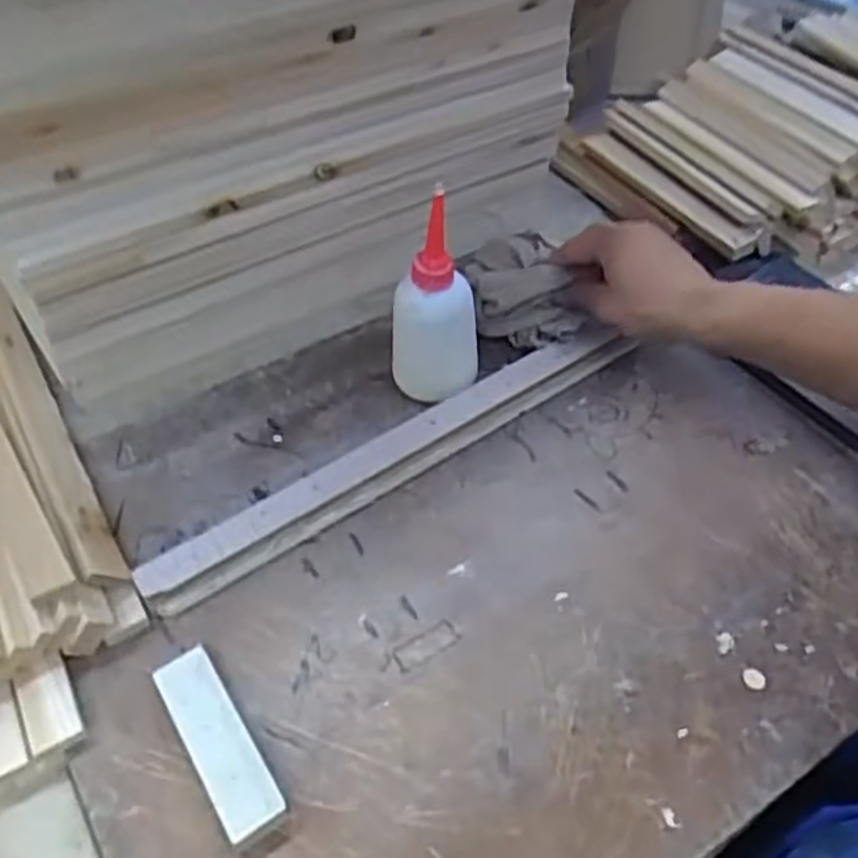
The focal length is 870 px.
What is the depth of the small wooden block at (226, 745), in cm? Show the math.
Edges: (179, 656), (262, 832)
Physical size ≈ 10.6 cm
Size in the image = √((262 - 179)² + (832 - 656)²) = 195 px
Distance from the camera = focal length × physical size / size in the image = 870 × 10.6 / 195 = 47.3 cm
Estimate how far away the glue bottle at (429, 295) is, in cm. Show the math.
Edges: (437, 186), (437, 402)
Physical size ≈ 15.1 cm
Size in the image = 402 - 186 = 216 px
Distance from the camera = focal length × physical size / size in the image = 870 × 15.1 / 216 = 60.8 cm
